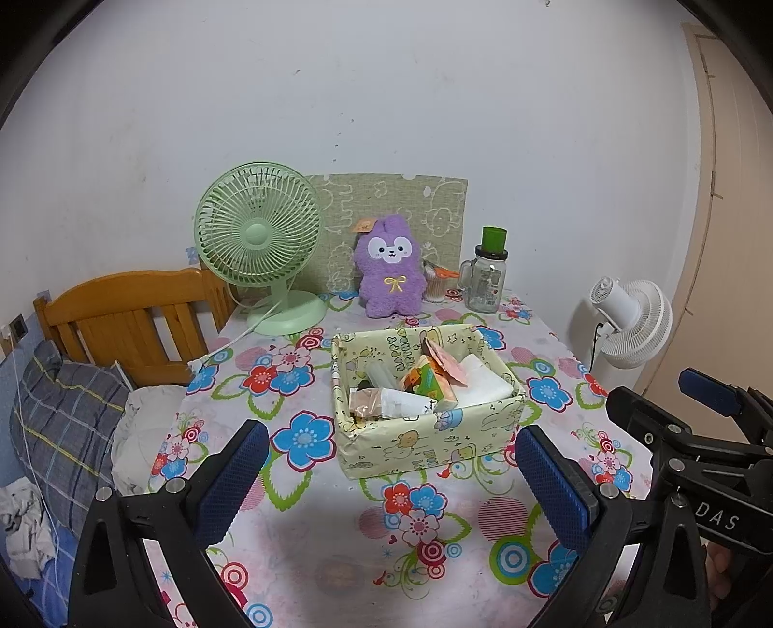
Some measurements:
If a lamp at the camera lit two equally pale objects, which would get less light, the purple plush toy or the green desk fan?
the purple plush toy
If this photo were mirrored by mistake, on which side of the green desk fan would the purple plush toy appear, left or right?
left
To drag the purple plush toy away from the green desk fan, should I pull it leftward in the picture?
no
